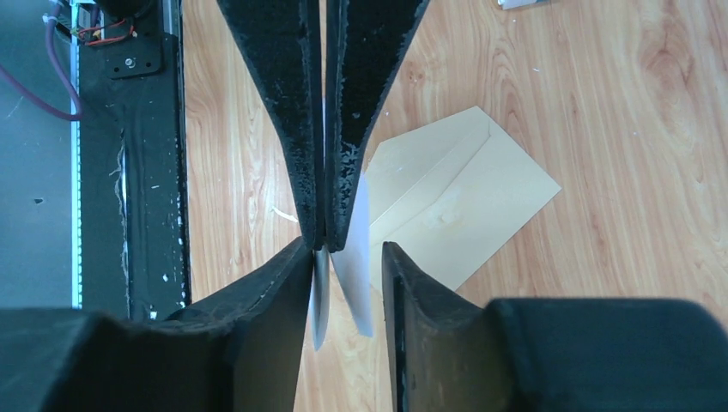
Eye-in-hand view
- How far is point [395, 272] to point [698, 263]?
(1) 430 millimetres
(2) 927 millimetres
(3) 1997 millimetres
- 1
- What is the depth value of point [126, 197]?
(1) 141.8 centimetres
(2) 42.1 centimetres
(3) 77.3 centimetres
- 2
